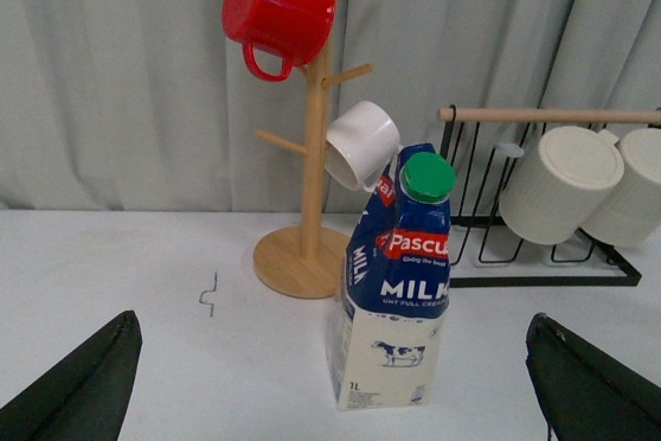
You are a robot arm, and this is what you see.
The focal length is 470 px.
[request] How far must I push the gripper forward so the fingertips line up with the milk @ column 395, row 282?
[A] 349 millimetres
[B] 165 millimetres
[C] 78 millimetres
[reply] B
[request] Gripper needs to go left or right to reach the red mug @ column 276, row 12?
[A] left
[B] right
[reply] A
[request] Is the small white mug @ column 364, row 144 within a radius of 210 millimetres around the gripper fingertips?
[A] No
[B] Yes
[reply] A
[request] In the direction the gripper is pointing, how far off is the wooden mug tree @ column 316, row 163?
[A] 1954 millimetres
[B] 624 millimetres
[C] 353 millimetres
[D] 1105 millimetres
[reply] C
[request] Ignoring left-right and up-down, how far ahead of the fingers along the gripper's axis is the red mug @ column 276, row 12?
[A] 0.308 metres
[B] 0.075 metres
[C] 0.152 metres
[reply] A
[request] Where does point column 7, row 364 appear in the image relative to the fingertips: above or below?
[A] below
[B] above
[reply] A
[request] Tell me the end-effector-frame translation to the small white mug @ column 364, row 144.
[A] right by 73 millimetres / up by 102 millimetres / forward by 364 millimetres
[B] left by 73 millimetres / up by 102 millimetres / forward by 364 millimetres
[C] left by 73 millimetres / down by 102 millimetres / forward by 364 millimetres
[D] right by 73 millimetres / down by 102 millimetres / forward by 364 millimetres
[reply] D
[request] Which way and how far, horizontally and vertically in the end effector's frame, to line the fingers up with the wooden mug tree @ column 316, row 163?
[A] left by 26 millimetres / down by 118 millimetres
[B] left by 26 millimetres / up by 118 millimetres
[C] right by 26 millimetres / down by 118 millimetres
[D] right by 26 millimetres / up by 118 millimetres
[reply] C
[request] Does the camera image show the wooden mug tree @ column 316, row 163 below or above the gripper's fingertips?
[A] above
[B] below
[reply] A
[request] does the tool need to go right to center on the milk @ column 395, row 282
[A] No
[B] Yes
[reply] B
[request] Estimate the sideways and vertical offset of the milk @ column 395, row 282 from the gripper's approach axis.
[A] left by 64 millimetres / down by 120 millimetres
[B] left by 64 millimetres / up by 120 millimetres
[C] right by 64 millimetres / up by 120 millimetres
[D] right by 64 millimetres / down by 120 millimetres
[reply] D
